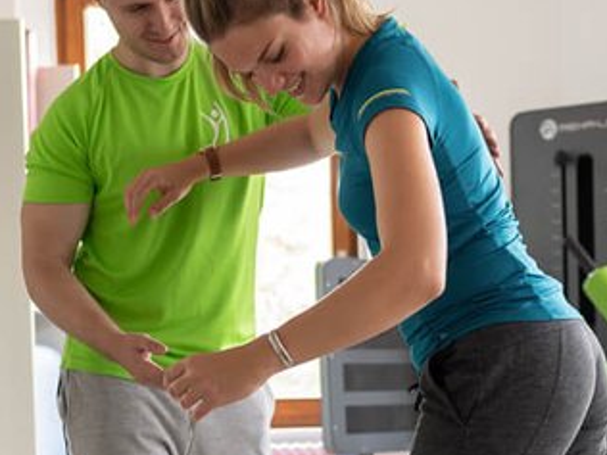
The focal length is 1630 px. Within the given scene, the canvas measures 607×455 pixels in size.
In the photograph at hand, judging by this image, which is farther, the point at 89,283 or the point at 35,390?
the point at 35,390

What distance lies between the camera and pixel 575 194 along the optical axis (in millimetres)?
5169

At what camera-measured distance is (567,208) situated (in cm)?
517

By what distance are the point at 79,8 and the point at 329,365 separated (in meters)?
2.44

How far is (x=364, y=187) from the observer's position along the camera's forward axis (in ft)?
5.84

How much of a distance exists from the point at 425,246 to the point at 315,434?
431 centimetres

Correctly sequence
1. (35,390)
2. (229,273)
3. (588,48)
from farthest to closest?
(588,48), (35,390), (229,273)

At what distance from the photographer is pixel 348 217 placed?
6.07 feet

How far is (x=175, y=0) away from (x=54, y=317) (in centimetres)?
46

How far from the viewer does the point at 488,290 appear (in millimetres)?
1765

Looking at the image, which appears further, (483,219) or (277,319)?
(277,319)

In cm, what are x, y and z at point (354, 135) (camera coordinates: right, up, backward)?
(5, 10, -176)

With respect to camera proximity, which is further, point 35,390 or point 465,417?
point 35,390

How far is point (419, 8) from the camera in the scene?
5844 millimetres

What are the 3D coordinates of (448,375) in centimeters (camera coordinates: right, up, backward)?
(16, -16, -178)

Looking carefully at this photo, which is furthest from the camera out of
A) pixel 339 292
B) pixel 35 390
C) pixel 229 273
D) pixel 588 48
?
pixel 588 48

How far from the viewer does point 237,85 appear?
204 centimetres

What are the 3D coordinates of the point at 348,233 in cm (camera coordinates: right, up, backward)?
(16, -2, -597)

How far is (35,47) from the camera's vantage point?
17.0 ft

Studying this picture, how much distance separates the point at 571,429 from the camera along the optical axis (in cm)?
177

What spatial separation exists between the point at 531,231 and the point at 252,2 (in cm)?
363

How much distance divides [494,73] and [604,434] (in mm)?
4090

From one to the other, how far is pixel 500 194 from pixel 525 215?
349 centimetres
